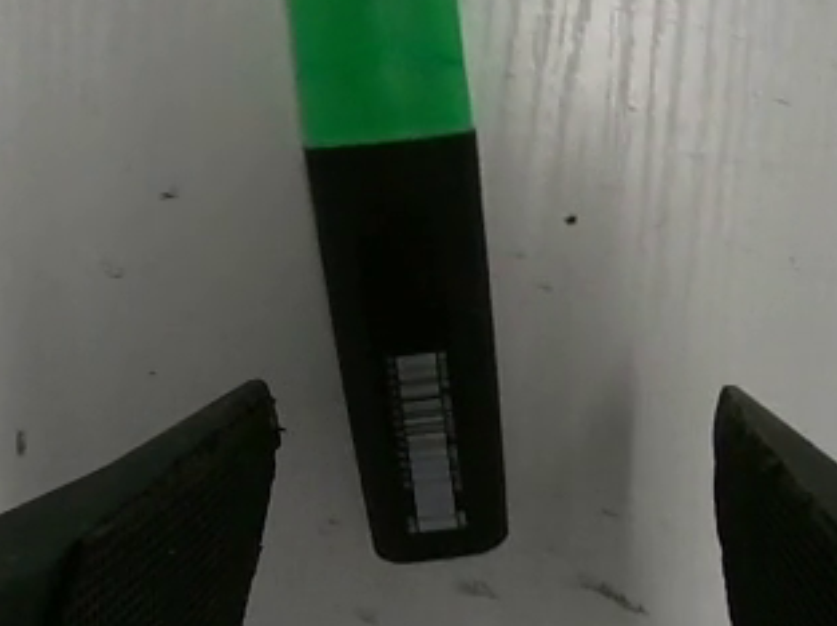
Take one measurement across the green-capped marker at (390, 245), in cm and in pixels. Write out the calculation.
Physical size ≈ 2.7 cm
Endpoints: (318, 255), (485, 234)
Apparent size = √((485 - 318)² + (255 - 234)²) = 168 px
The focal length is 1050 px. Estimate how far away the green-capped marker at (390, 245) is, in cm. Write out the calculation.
Distance from the camera = focal length × physical size / apparent size = 1050 × 2.7 / 168 = 16.9 cm
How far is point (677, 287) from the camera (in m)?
0.19
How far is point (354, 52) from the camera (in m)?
0.16
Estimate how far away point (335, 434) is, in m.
0.19
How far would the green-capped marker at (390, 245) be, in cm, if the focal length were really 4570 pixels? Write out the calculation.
Distance from the camera = focal length × physical size / apparent size = 4570 × 2.7 / 168 = 73.4 cm
